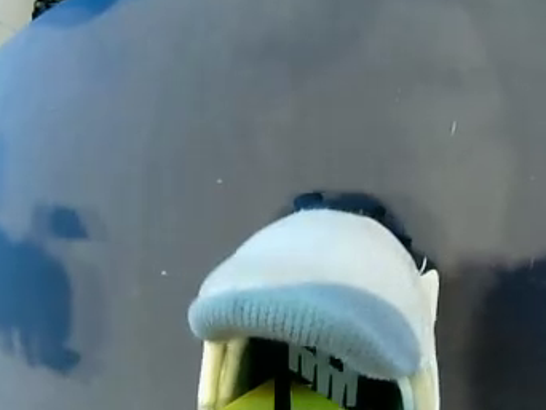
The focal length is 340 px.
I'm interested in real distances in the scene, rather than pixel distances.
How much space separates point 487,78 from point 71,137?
0.971 feet

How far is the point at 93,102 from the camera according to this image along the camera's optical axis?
0.769 ft

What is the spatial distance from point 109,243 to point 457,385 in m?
0.227

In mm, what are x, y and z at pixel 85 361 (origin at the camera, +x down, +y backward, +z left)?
(108, -199, 139)

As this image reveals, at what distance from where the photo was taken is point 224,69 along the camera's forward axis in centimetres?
20.4

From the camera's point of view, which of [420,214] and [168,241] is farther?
[168,241]

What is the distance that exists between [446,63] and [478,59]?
0.88 inches

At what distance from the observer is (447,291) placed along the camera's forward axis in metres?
0.148

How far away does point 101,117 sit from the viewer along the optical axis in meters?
0.228

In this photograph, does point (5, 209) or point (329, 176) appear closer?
point (329, 176)

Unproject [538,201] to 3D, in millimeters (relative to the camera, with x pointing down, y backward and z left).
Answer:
(-7, -141, -143)

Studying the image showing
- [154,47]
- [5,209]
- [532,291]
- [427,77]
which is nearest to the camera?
[532,291]

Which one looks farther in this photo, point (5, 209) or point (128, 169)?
point (5, 209)

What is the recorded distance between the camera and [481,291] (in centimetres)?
14.3

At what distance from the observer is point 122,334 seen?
0.193m

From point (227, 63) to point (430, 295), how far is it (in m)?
0.180

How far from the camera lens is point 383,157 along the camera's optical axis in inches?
6.63

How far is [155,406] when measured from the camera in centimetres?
17.9

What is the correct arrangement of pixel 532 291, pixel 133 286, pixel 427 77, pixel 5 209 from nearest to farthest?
pixel 532 291
pixel 427 77
pixel 133 286
pixel 5 209

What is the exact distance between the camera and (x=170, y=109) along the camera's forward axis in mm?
210

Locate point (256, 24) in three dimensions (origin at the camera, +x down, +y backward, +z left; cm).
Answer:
(-12.2, -20.5, 1.2)

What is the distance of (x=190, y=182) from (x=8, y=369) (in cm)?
27.3

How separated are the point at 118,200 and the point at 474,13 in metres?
0.267
